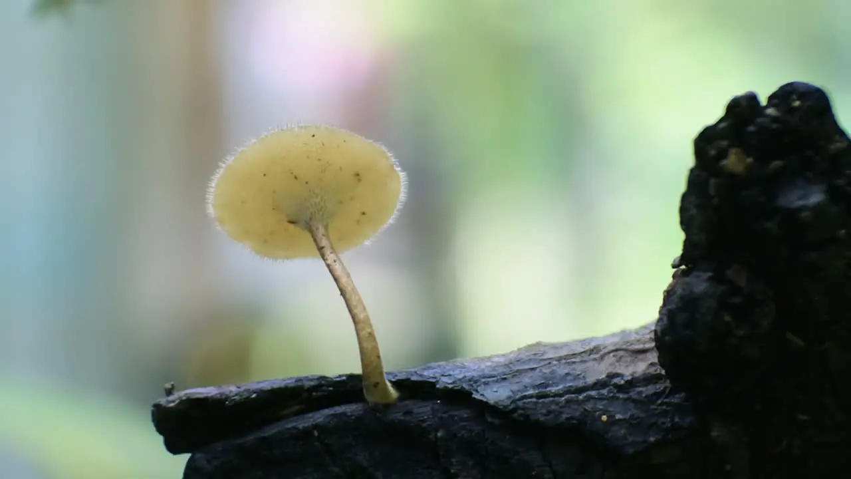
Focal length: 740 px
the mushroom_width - 0.02 metres.
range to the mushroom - 0.09 metres.
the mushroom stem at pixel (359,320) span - 0.02 metres.
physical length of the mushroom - 0.04 metres.
